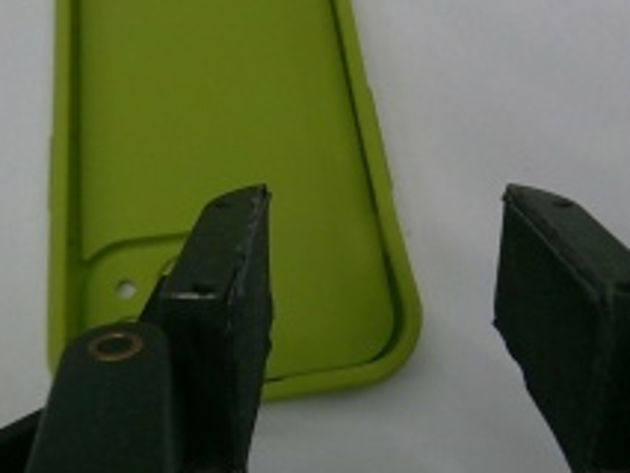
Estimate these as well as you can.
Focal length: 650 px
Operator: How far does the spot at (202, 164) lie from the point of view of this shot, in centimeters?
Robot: 16.0
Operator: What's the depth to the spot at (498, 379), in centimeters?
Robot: 14.4
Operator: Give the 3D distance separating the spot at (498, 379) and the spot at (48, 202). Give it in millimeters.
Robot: 113
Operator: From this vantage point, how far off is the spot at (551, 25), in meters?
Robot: 0.180
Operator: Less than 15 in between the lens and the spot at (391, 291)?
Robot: Yes.
